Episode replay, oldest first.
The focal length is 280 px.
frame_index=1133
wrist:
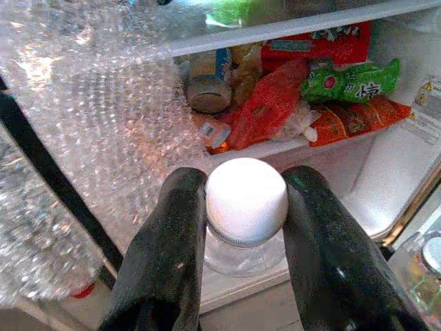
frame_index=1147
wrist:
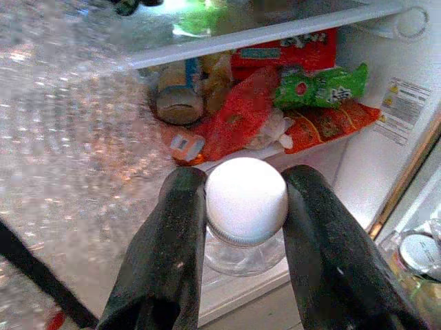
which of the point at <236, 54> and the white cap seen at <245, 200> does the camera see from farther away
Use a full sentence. Comparing the point at <236, 54> with the white cap seen at <245, 200>, the object at greater depth is the point at <236, 54>.
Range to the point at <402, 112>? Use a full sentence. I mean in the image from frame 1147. Measured from the camera, the point at <402, 112> is 51.7 centimetres away.
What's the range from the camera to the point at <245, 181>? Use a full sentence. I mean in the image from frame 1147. In camera coordinates, the point at <245, 181> has a depth of 9.0 centimetres.
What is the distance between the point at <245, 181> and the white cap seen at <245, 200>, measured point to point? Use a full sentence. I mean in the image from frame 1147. The distance separating the point at <245, 181> and the white cap seen at <245, 200> is roughly 0.6 centimetres.
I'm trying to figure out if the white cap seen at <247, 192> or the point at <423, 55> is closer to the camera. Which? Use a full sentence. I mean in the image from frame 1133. Comparing the white cap seen at <247, 192> and the point at <423, 55>, the smaller distance from the camera belongs to the white cap seen at <247, 192>.
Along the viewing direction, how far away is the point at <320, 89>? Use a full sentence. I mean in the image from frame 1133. Relative to the camera, the point at <320, 89> sits at a depth of 48.8 centimetres.
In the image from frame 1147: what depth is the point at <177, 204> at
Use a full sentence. Measured from the camera, the point at <177, 204> is 7.4 centimetres away.
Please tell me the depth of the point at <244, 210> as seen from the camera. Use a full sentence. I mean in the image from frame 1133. The point at <244, 210> is at a depth of 8.5 centimetres.
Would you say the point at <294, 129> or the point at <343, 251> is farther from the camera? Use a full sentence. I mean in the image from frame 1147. When the point at <294, 129> and the point at <343, 251> are compared by camera distance, the farther is the point at <294, 129>.
